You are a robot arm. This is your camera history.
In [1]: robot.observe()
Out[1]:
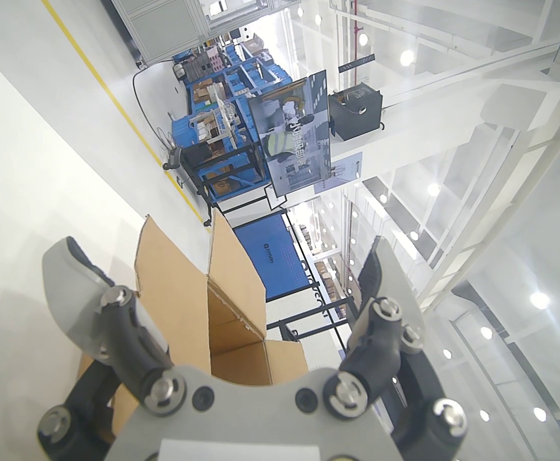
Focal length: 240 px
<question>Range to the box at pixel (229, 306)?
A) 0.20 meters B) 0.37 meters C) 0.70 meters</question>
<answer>B)</answer>
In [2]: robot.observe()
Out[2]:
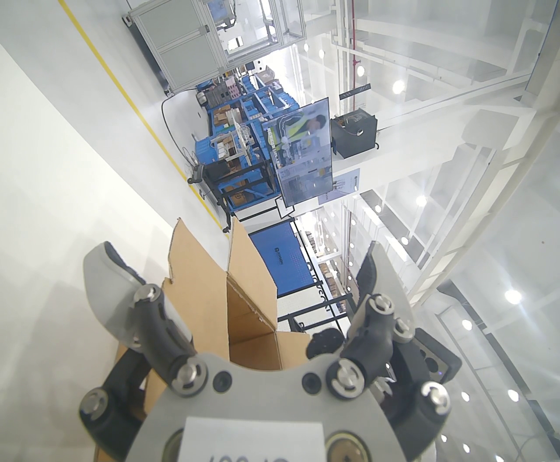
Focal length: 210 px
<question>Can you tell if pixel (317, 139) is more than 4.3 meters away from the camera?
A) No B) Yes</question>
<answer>A)</answer>
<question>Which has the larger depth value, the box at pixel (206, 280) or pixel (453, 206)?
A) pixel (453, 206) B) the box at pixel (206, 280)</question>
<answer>A)</answer>
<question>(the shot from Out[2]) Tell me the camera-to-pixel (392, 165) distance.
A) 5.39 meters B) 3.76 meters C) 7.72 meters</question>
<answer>B)</answer>
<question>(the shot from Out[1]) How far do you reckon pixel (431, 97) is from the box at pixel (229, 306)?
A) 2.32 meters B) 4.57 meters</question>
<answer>B)</answer>
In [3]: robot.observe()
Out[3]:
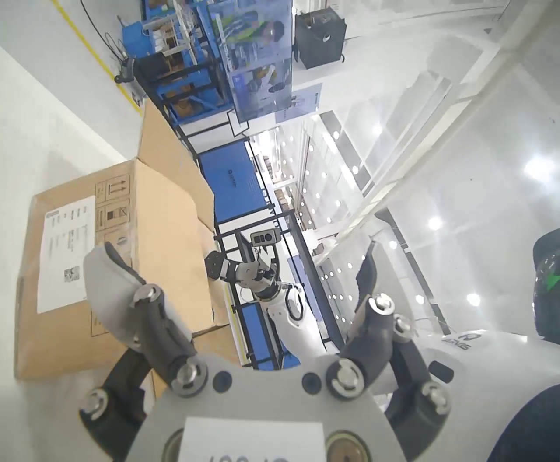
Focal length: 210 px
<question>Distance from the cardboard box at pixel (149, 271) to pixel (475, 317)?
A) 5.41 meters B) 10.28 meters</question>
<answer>A)</answer>
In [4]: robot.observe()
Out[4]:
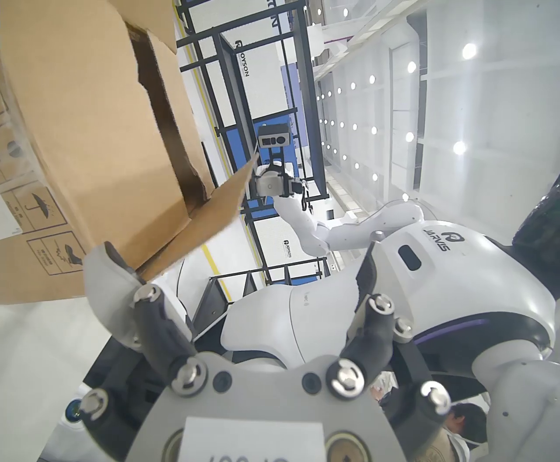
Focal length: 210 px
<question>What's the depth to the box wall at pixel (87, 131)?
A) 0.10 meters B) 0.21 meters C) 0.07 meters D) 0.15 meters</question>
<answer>D)</answer>
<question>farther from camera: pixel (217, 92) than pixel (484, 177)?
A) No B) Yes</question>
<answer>A)</answer>
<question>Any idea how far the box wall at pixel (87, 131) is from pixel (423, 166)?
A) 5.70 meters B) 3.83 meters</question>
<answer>A)</answer>
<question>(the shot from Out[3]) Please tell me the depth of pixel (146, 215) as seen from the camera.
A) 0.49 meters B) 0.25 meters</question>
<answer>B)</answer>
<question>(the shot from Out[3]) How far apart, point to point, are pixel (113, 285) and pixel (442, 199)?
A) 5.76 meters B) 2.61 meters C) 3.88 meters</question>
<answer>A)</answer>
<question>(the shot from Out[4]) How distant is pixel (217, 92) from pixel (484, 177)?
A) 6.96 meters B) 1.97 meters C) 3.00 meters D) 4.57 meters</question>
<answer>D)</answer>
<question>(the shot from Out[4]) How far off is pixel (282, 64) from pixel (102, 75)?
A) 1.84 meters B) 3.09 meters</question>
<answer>B)</answer>
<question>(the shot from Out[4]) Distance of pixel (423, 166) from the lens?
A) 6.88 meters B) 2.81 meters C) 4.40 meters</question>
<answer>C)</answer>
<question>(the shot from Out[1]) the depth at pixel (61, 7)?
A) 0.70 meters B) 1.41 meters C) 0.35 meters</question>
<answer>B)</answer>
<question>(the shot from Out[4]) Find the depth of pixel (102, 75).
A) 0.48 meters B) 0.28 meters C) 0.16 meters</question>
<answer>C)</answer>
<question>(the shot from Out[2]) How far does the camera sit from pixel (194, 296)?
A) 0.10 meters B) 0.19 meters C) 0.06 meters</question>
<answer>B)</answer>
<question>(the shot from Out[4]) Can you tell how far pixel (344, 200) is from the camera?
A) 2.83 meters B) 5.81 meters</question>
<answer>B)</answer>
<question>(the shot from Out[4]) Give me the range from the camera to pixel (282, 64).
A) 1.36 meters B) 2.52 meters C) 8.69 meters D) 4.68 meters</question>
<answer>B)</answer>
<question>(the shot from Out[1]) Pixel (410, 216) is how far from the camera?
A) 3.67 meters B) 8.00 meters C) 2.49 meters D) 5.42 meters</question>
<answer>D)</answer>
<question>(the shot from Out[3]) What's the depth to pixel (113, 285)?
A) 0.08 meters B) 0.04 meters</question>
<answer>A)</answer>
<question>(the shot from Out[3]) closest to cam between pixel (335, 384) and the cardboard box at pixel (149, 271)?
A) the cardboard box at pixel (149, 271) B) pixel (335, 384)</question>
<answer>B)</answer>
